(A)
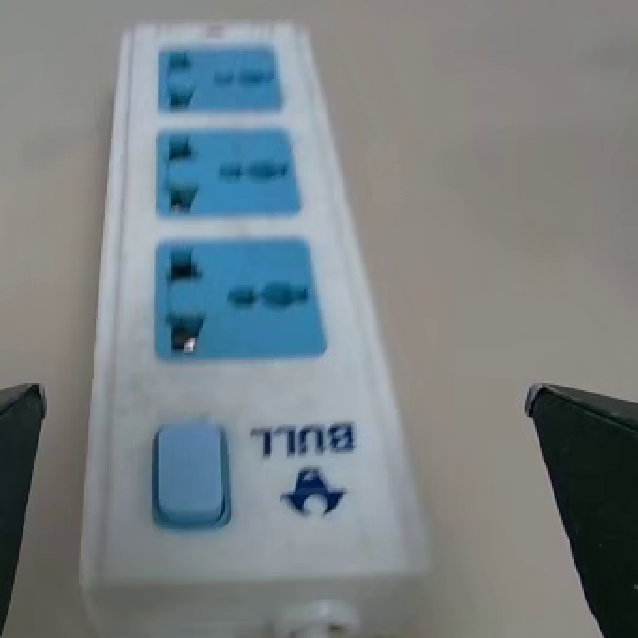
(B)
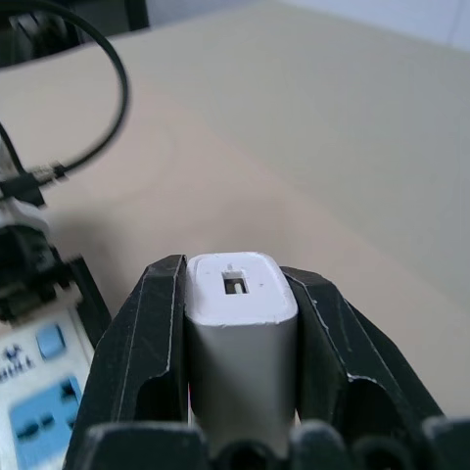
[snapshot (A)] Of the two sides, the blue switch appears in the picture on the left.
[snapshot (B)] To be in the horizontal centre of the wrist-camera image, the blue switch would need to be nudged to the right.
